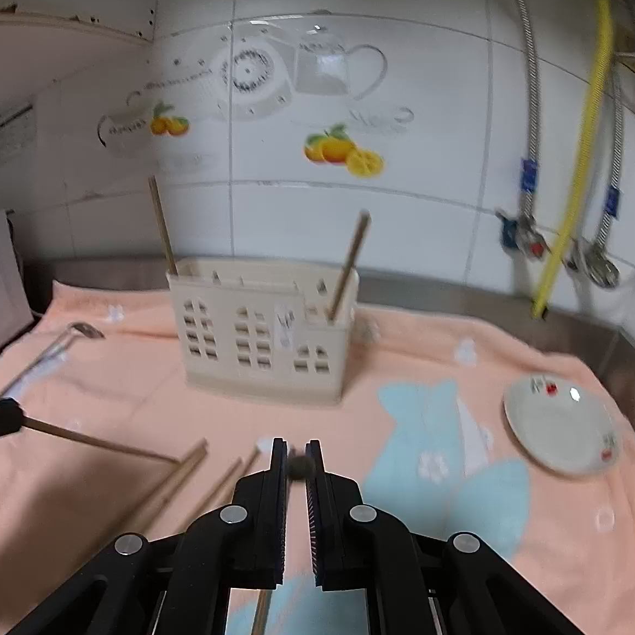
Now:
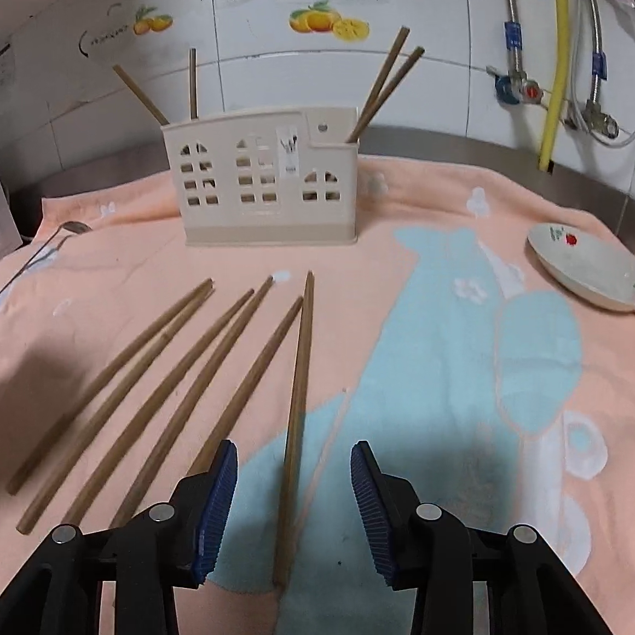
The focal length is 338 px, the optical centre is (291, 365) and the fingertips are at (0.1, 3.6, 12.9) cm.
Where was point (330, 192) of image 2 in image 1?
[319, 365]
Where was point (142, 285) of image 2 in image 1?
[145, 426]
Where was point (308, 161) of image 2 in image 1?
[302, 337]
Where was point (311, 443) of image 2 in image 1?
[273, 613]
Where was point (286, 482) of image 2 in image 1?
out of view
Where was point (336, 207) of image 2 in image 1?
[324, 377]
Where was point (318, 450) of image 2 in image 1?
[277, 618]
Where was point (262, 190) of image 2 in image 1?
[257, 355]
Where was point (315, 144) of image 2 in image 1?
[309, 325]
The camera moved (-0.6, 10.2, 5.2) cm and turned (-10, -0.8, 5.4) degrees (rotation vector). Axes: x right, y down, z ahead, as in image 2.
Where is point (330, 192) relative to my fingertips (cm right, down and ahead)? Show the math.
Same point in image 1: (319, 365)
Lens distortion: too large to triangulate
Estimated depth ≈ 29.4 cm
Right of the camera ≈ 3.8 cm
Down from the camera ≈ -16.6 cm
From the fingertips = (right, down, depth) - fingertips = (3.8, -16.6, 29.4) - (0.1, 3.6, 12.9) = (3.7, -20.2, 16.5) cm
Between the fingers? no
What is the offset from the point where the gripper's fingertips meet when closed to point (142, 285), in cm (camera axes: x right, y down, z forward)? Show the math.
Same point in image 1: (145, 426)
Lens distortion: too large to triangulate
Estimated depth ≈ 29.9 cm
Right of the camera ≈ -14.4 cm
Down from the camera ≈ -7.7 cm
From the fingertips = (right, down, depth) - fingertips = (-14.4, -7.7, 29.9) - (0.1, 3.6, 12.9) = (-14.5, -11.3, 17.0) cm
Between the fingers? no
